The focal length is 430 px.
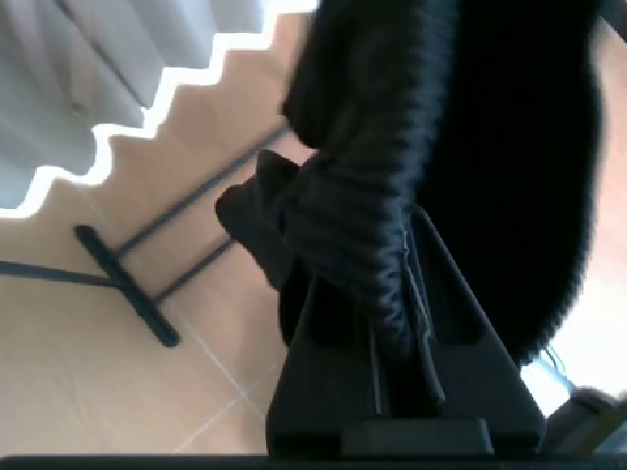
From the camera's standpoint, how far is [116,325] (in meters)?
1.13

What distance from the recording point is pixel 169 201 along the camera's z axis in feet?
3.91

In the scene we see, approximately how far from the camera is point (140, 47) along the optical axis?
1.02m

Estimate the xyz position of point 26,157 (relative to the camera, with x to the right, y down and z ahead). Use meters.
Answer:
(-0.678, -0.185, 1.062)

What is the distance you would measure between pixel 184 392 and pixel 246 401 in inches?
6.12

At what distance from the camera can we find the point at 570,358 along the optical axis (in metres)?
1.15

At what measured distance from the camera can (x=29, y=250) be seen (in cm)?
115.6

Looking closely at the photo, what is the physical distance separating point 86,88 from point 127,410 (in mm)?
772

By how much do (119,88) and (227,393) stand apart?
78.4 cm

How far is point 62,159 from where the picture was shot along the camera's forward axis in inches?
43.01

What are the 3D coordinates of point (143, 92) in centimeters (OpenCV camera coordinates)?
(-43.0, -36.5, 111.4)

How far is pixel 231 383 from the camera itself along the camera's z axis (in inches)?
43.80

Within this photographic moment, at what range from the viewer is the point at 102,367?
1.11 meters

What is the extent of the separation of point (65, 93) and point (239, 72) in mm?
463

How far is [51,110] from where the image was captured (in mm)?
977

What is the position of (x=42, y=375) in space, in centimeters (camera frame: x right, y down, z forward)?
(-67.0, 34.8, 110.8)

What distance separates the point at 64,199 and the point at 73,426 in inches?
22.71

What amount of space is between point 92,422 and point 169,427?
0.608ft
